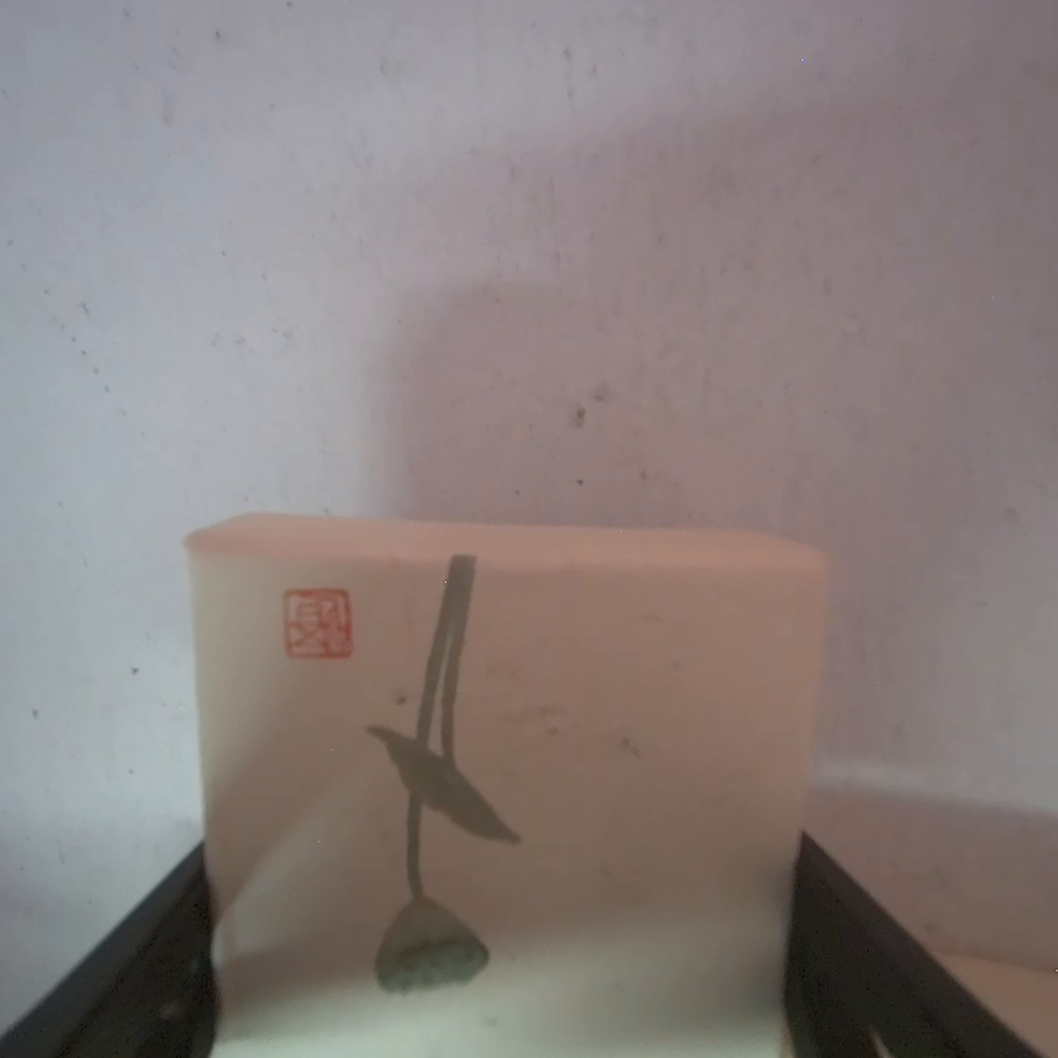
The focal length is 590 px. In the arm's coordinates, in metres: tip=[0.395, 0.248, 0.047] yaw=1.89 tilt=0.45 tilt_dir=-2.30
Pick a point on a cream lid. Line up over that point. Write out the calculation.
Cream lid: at (506, 733)
Where the gripper would land: (508, 866)
Error right in the image ≈ 0.004 m
Error up in the image ≈ 0.029 m
Image right, in the arm's axes = (cos(yaw), sin(yaw)) = (cos(1.89), sin(1.89)) = (-0.314, 0.949)
Image up, in the arm's axes = (-sin(yaw), cos(yaw)) = (-0.949, -0.314)
Move = error right × image right + error up × image up = 0.004 × (-0.314, 0.949) + 0.029 × (-0.949, -0.314) = (-0.029, -0.005) m
New position = tip + move = (0.395, 0.248) + (-0.029, -0.005) = (0.366, 0.243) m
Length of the move = √((-0.029)² + (-0.005)²) = 0.029 m
Lined up before the move (within 0.02 m)? 0.029 ≥ 0.02, so no
